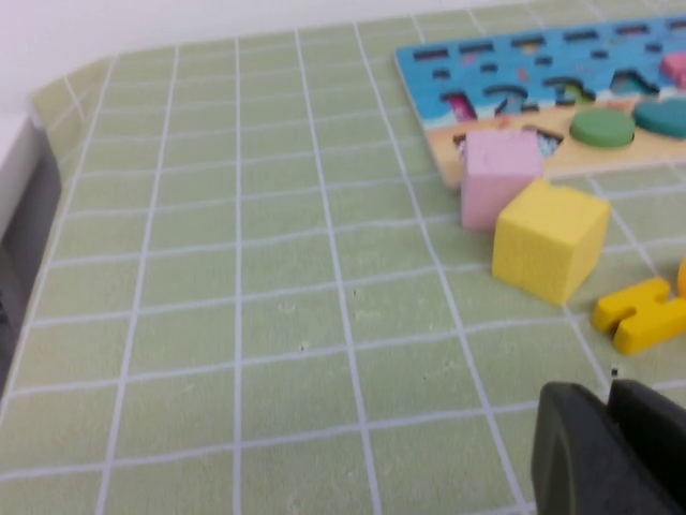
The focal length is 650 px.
How far into the scene is the yellow cube, counting from the camera? Measure in cm. Round it. It may not be in the frame, in which case answer not visible.

About 28 centimetres

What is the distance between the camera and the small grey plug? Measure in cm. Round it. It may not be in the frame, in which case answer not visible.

not visible

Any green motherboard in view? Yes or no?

No

